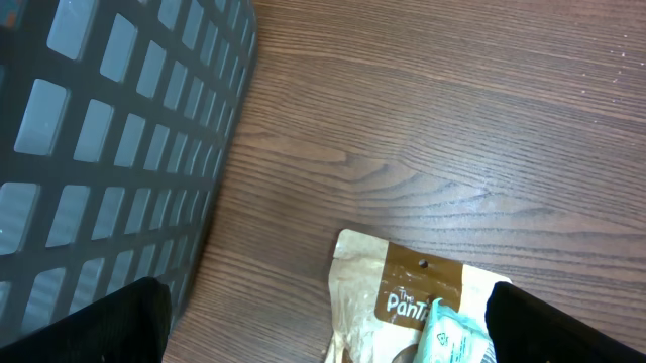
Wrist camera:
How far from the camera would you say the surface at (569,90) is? 0.286 m
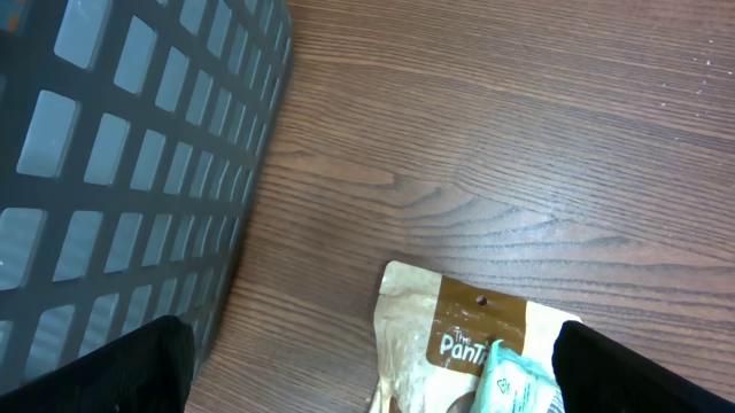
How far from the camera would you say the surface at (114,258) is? 0.152 m
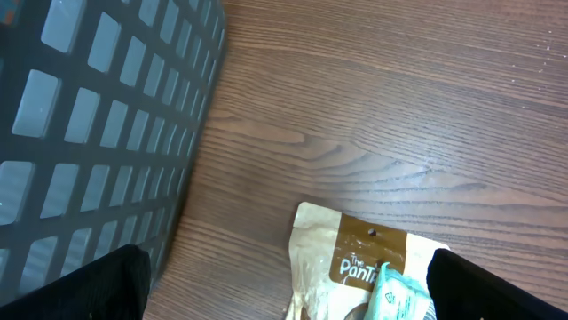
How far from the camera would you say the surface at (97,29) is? 0.129 m
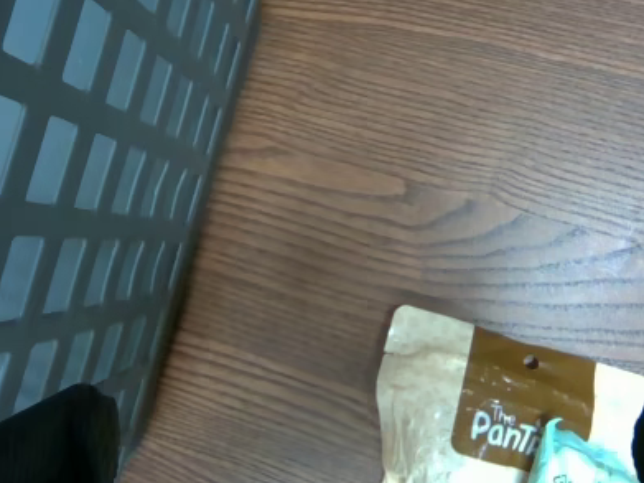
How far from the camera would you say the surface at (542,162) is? 0.289 m
